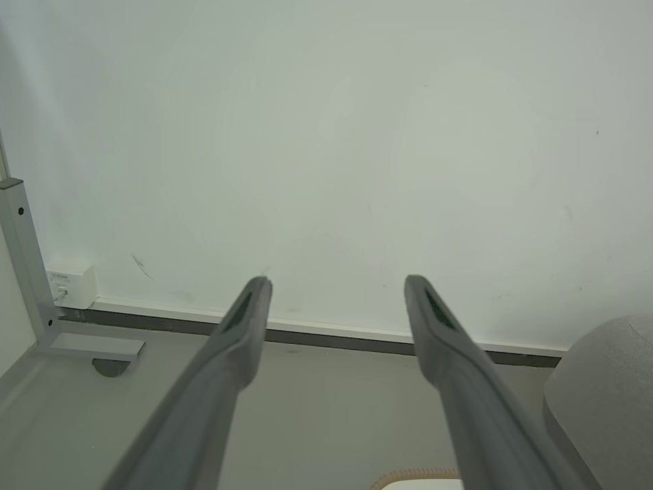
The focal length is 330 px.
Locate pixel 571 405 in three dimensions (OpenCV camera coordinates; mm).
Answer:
(448, 293, 574)

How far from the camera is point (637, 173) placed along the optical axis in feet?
2.183

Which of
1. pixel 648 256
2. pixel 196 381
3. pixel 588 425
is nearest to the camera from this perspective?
pixel 196 381

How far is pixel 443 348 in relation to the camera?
0.077 metres

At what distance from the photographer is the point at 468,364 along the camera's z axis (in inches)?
2.82

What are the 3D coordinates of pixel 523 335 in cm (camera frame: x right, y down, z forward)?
(51.7, 23.8, 84.5)

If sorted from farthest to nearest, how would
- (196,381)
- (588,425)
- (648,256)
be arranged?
(648,256), (588,425), (196,381)

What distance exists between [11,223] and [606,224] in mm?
1131

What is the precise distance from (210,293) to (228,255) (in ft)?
0.363

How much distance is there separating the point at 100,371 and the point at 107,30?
2.041 feet

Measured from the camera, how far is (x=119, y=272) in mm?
726

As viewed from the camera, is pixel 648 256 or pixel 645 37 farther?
pixel 648 256

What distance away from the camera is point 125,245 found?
69.9 centimetres

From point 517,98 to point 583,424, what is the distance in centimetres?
59.2

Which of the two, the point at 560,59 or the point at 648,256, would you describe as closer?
the point at 560,59

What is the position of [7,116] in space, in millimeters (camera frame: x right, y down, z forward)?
(-576, -234, 586)

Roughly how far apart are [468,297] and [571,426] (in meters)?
0.318

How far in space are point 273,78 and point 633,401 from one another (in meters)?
0.775

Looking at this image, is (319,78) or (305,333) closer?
(319,78)

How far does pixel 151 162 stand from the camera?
631mm

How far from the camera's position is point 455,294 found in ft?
2.562

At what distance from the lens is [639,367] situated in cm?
48.0

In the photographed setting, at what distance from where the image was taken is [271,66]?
0.572 metres
